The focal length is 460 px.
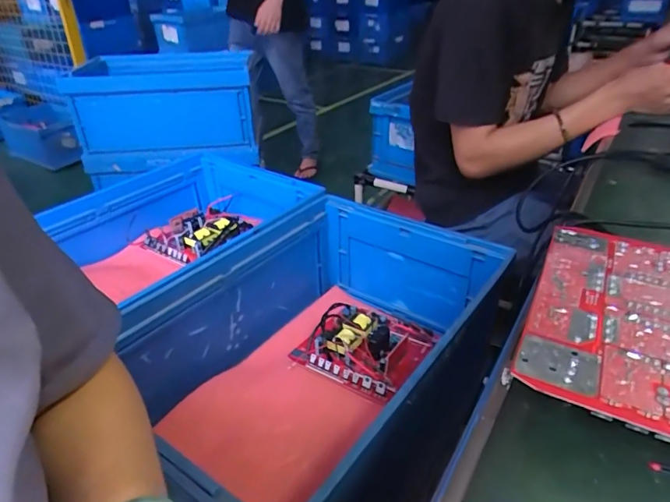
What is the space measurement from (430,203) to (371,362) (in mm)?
426

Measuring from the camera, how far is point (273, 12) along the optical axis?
5.400 ft

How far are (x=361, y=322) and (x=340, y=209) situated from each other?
8.15 inches

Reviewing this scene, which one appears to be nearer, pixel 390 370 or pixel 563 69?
pixel 390 370

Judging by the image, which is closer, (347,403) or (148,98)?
(347,403)

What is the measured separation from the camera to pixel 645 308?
304 millimetres

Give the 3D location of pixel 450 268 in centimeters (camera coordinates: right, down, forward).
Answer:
(19.1, 2.9, 76.3)

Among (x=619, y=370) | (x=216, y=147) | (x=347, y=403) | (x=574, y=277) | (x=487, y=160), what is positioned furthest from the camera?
(x=216, y=147)

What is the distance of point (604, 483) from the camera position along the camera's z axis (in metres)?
0.25

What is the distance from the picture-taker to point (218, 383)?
2.362 feet

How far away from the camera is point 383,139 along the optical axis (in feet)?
4.63

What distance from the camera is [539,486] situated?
0.824 ft

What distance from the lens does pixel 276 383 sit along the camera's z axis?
0.73 metres

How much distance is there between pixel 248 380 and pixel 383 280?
0.30 meters

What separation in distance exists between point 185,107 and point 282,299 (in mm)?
786

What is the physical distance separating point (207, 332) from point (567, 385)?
1.873 ft

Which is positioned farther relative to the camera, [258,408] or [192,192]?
[192,192]

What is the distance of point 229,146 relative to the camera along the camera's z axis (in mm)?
1366

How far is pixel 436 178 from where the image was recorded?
970 millimetres

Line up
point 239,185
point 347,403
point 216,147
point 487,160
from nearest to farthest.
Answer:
point 347,403
point 487,160
point 239,185
point 216,147

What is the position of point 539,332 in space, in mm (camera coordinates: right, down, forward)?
(128, 51, 290)

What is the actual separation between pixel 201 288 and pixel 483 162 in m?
0.55

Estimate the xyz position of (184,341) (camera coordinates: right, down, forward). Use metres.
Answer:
(-0.225, 0.136, 0.690)
